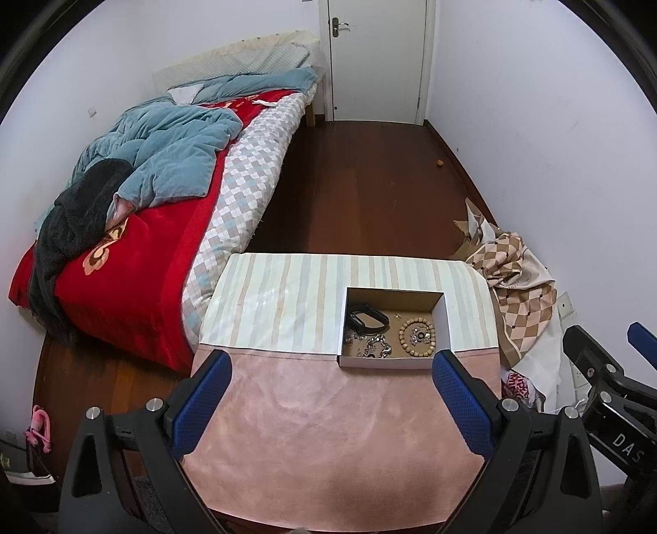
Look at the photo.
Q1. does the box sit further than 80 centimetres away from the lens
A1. No

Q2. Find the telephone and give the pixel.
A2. Telephone not visible

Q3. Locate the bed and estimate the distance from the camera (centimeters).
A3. (173, 197), 60.6 centimetres

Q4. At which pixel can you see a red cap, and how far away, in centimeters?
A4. Can't see any red cap

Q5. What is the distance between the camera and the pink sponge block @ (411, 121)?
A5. Not in frame

